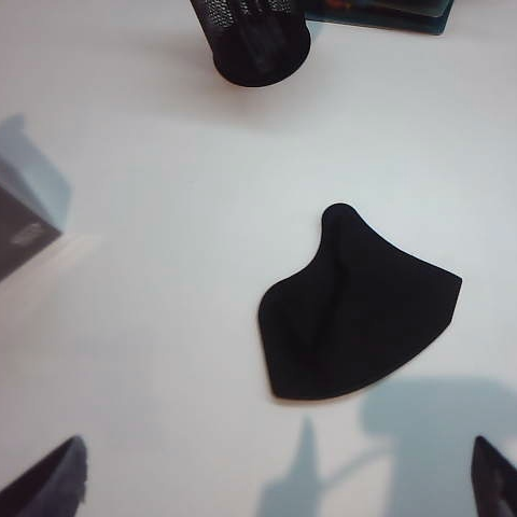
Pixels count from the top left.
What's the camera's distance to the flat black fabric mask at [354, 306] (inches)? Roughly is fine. 12in
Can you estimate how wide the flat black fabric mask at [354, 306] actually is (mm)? 91mm
